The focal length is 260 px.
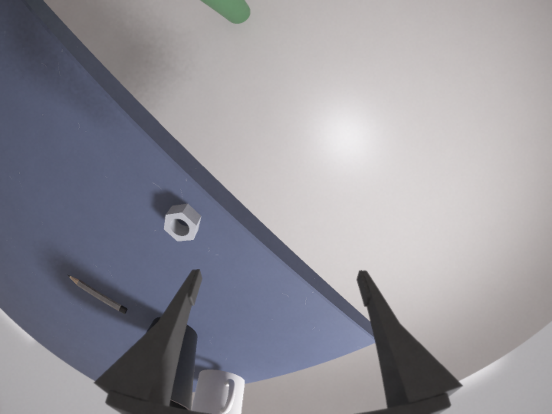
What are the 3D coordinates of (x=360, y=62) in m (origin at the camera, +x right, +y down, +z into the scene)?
(0.308, -0.526, 0.796)

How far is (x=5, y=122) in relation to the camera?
15.1 centimetres

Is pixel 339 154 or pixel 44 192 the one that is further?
pixel 339 154

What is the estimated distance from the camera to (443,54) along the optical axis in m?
0.735

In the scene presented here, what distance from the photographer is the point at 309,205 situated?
111.5 centimetres

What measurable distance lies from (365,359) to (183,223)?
7.657 feet

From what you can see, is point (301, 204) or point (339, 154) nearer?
point (339, 154)

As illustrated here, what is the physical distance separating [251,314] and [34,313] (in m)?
0.552

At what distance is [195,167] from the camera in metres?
0.195

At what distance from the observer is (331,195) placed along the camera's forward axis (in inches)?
42.77

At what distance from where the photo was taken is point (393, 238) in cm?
119.4

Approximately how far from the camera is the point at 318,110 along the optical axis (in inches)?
35.51

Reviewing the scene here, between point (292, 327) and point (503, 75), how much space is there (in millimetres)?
1322

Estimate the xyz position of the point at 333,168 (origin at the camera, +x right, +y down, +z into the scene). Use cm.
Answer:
(23.3, -15.8, 102.1)

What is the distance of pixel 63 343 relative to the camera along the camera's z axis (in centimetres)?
42.6

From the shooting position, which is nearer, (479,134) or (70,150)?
(70,150)

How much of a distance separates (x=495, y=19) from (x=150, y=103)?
1539 millimetres
